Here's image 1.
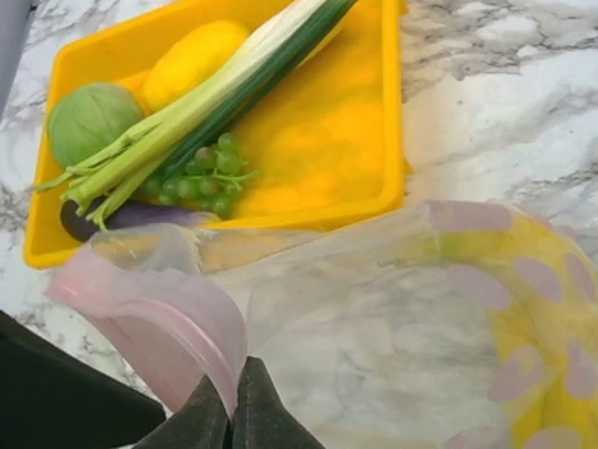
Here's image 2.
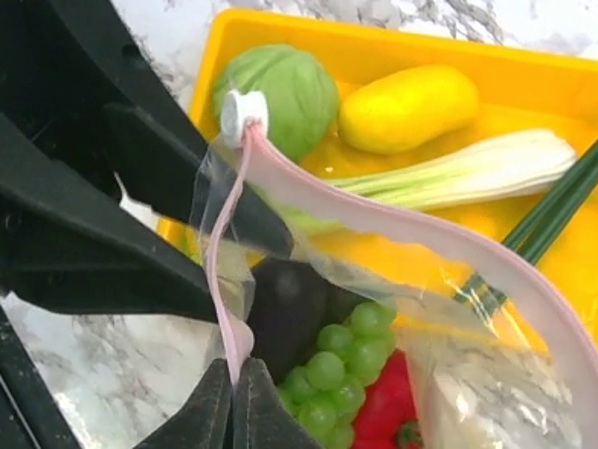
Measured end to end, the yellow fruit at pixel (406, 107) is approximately 11.4 cm.
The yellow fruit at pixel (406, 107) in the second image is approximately 6.3 cm in width.
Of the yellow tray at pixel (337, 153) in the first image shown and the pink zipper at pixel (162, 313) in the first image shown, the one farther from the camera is the yellow tray.
